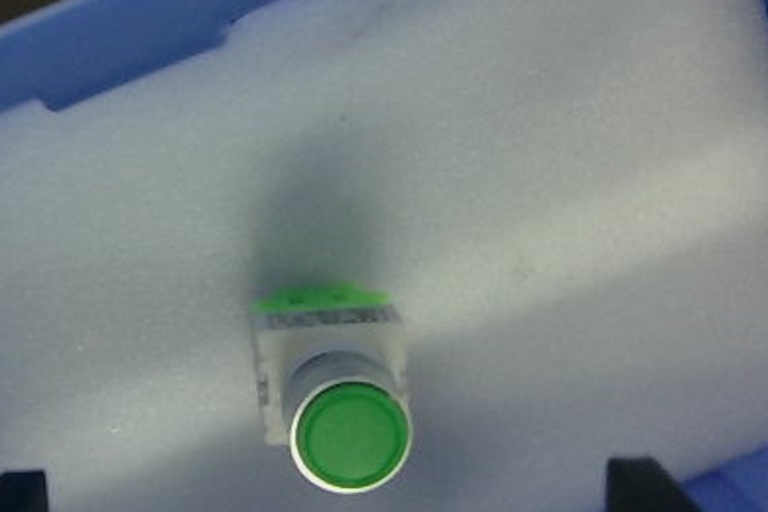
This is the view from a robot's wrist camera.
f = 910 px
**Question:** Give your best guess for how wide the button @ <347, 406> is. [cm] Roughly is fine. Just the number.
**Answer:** 3

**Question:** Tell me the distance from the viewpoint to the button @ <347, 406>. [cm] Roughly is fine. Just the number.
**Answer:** 24

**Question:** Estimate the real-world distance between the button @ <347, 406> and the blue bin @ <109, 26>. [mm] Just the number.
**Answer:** 136

